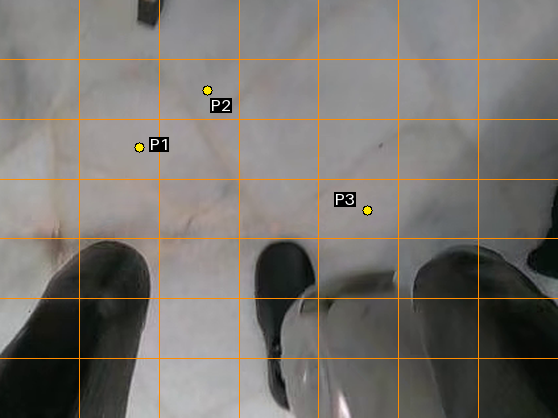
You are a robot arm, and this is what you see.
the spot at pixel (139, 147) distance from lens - 60.5 centimetres
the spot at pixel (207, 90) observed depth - 61.3 centimetres
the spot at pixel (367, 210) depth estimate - 62.5 centimetres
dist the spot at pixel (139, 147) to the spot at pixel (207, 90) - 10.1 centimetres
